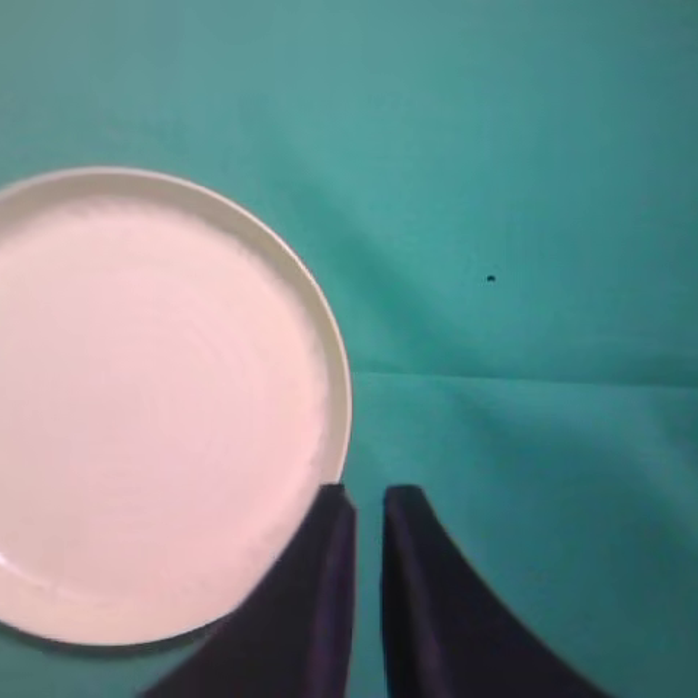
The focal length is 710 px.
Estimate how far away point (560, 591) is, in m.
0.321
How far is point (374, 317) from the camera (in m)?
0.324
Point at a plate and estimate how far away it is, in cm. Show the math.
Location: (122, 409)
Edges: (127, 169), (127, 644)
Size in pixels = 644 − 169 = 475 px
Real size ≈ 19.8 cm
Depth = focal length × real size / size in pixels = 710 × 19.8 / 475 = 29.6 cm
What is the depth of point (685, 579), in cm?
32.5
